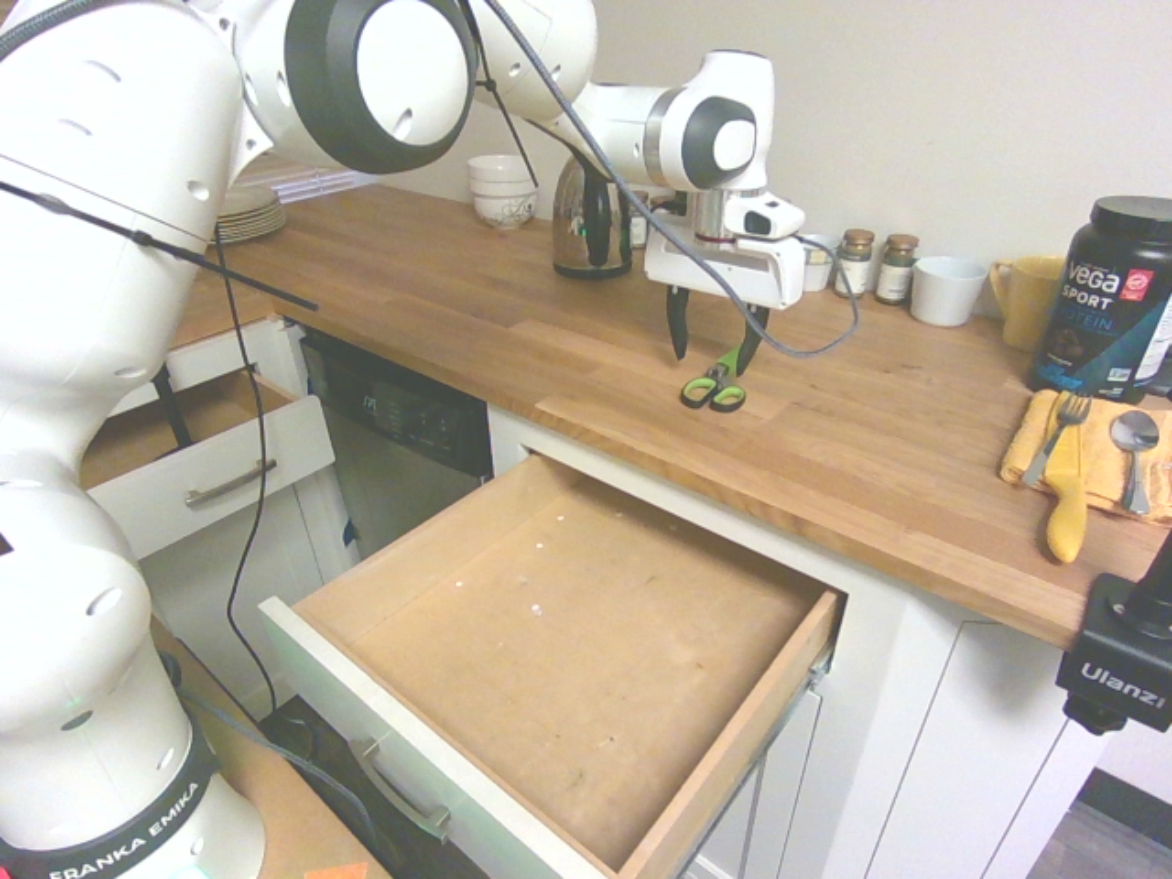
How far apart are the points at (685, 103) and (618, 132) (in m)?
0.075
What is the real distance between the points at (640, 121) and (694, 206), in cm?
12.7
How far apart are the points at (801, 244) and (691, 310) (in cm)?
16.5
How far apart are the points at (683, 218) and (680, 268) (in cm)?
5.7
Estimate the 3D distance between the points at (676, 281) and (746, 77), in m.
0.237
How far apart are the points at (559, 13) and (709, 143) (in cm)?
22.7
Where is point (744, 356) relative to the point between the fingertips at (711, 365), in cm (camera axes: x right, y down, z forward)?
3.1, -0.6, -4.9
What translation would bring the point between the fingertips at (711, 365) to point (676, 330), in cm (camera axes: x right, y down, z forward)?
-4.3, -4.4, 0.3
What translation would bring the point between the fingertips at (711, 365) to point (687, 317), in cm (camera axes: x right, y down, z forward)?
-3.1, -5.9, -0.4
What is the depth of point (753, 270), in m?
0.788
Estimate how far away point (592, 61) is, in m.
0.521
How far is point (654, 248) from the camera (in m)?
0.864
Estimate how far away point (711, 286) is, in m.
0.831
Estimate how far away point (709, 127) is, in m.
0.654
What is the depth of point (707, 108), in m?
0.653
